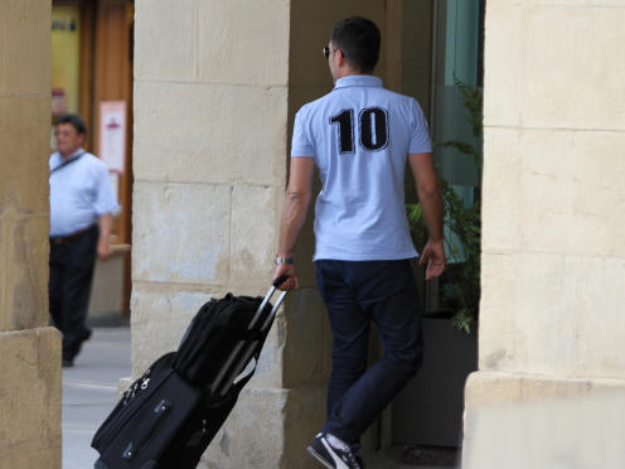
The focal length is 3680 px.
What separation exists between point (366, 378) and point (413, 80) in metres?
2.91

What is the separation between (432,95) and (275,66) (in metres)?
1.96

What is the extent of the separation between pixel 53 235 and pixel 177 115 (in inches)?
397

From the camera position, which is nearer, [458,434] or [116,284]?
[458,434]

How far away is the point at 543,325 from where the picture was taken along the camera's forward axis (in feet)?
35.7

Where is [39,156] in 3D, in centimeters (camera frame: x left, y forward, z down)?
(92, 1245, -26)

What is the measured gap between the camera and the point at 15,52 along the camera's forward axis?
12.2 metres

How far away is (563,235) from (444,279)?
5.80 m

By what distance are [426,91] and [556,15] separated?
5917mm

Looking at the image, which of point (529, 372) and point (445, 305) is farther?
point (445, 305)

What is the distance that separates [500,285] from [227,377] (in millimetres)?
2712

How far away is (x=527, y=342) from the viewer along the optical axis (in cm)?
1093

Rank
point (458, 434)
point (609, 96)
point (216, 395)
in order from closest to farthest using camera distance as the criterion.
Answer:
point (609, 96), point (216, 395), point (458, 434)

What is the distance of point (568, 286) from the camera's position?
35.4 ft

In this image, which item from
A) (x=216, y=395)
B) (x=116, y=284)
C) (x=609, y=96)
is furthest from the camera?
(x=116, y=284)

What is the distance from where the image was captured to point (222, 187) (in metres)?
15.1

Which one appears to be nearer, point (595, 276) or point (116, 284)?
point (595, 276)

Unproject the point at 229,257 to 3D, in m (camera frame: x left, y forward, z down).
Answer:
(0.34, 15.11, 0.10)

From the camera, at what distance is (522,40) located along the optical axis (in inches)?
426

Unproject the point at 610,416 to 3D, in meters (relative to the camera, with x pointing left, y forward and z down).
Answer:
(-0.53, 6.56, 0.32)

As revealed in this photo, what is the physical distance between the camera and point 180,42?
15.2 meters

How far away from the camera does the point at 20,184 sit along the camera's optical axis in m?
12.3

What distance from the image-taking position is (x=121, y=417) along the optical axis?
13.4 metres
